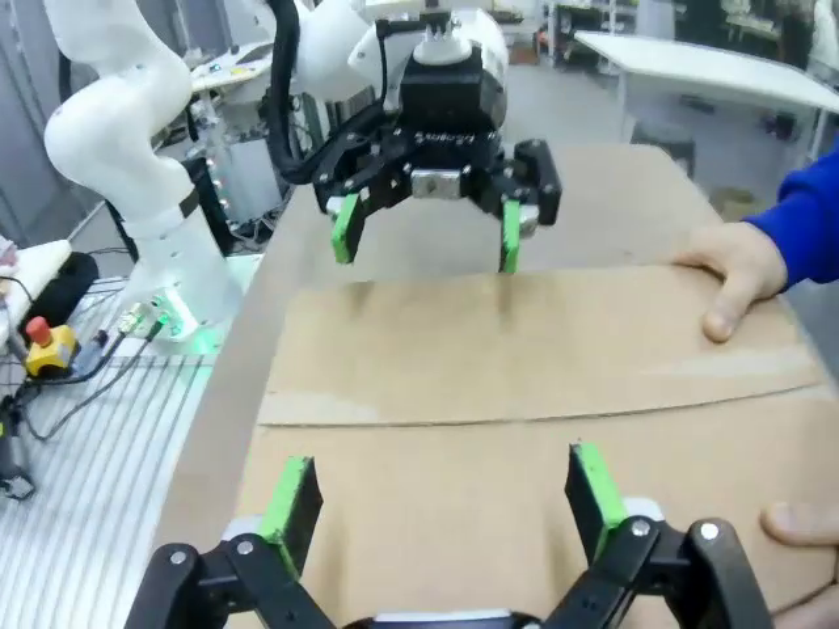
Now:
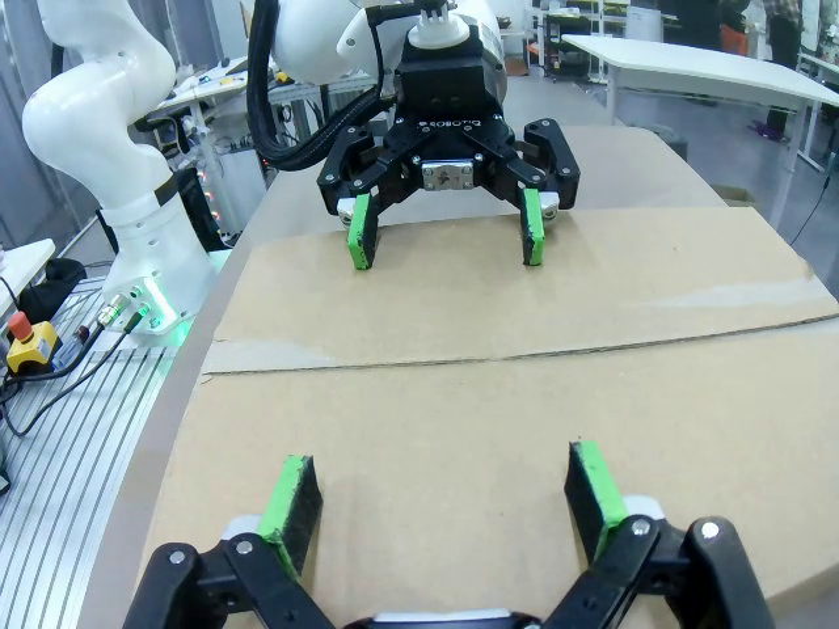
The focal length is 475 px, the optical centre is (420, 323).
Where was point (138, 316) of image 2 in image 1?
[159, 324]
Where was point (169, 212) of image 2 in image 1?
[192, 224]
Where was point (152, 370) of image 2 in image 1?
[174, 377]
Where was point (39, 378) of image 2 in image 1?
[59, 382]
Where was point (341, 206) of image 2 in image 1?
moved
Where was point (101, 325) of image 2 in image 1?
[123, 333]
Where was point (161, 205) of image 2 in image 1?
[185, 217]
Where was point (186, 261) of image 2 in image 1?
[207, 271]
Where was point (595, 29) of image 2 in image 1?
[606, 19]
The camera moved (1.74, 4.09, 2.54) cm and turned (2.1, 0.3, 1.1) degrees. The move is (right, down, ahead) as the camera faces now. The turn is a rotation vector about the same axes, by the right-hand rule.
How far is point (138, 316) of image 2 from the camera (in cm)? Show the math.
Same point in image 1: (159, 324)
Lens distortion: too large to triangulate
Depth ≈ 58.3 cm
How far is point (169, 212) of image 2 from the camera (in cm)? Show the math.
Same point in image 1: (192, 224)
Lens distortion: too large to triangulate
Depth ≈ 54.7 cm
